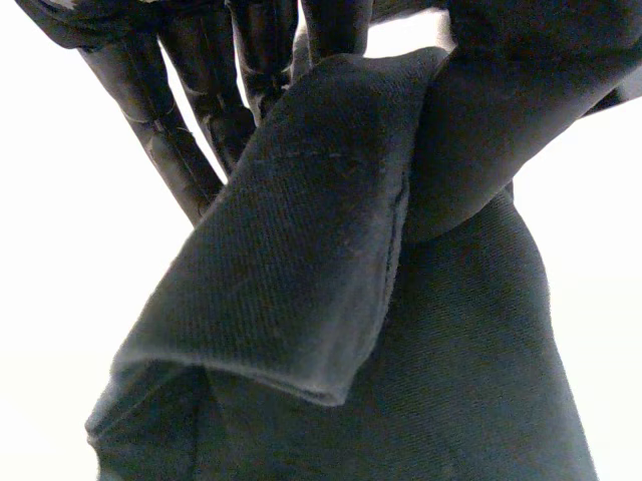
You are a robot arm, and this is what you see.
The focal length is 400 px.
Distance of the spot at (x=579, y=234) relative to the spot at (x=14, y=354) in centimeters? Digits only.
68.8
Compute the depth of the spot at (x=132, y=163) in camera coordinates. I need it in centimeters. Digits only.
61.4
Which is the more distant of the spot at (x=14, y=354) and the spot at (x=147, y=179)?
spot at (x=147, y=179)
